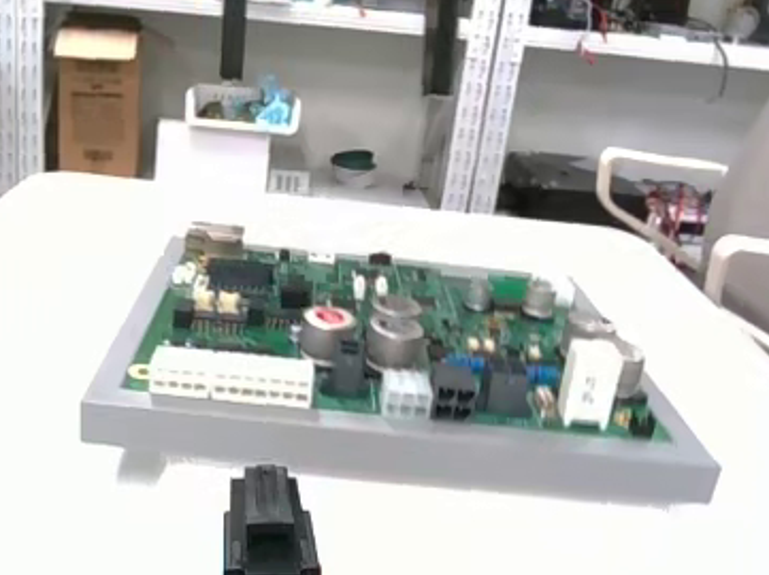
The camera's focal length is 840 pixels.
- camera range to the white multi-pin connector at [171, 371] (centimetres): 28
